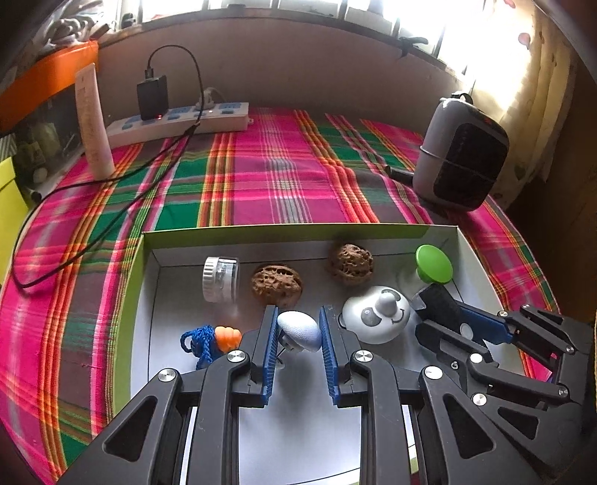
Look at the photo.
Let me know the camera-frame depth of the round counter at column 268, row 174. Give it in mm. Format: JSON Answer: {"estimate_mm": 222}
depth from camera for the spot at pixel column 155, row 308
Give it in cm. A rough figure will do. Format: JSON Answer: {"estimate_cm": 12}
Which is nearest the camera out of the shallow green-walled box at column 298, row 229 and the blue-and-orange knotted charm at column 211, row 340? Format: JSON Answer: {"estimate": "blue-and-orange knotted charm"}
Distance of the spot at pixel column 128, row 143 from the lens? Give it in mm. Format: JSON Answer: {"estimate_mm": 246}
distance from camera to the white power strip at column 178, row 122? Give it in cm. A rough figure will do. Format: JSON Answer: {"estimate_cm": 25}
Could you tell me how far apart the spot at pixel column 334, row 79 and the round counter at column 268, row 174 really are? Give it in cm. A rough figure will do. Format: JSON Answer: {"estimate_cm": 34}
